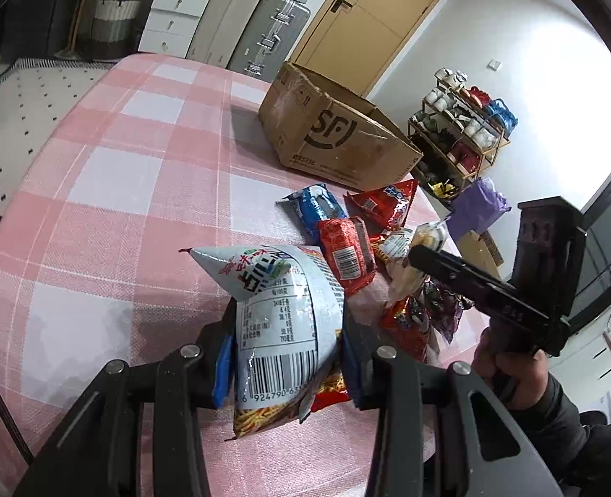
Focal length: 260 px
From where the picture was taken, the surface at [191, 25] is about 108 cm away.
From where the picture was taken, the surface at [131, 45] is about 107 cm away.
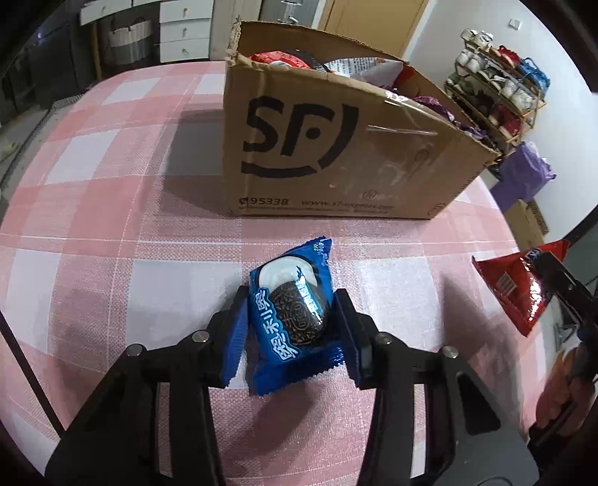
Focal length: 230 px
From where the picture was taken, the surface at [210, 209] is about 16 cm away.
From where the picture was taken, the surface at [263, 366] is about 10 cm away.
